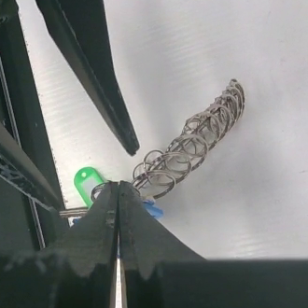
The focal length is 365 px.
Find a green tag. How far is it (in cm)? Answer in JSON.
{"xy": [86, 183], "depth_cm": 31.6}
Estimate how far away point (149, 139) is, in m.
0.31
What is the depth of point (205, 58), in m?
0.30
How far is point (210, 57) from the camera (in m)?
0.30
